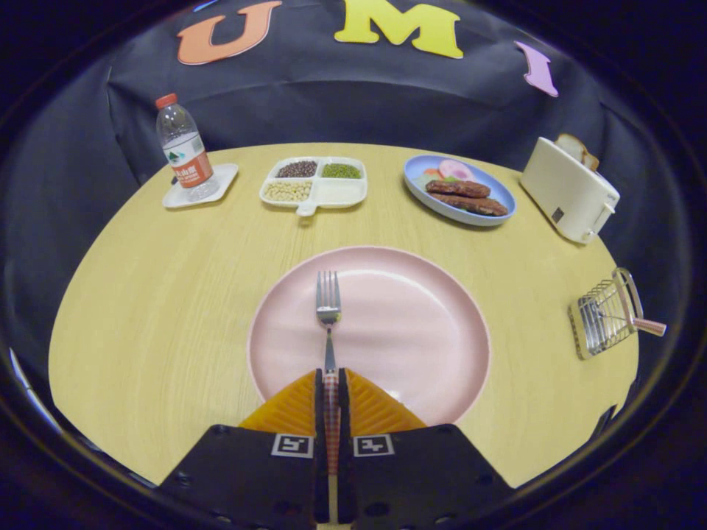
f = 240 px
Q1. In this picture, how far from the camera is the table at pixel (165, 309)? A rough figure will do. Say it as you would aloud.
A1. One hundred ninety-five millimetres

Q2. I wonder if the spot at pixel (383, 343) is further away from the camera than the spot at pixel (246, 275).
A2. No

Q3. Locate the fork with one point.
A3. (328, 305)

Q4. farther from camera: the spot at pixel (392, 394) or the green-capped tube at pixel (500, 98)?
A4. Not in frame

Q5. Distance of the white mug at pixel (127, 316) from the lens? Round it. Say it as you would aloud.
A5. No white mug in this image

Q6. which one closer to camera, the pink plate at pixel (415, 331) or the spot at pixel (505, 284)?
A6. The pink plate at pixel (415, 331)

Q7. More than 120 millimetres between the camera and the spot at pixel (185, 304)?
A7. Yes

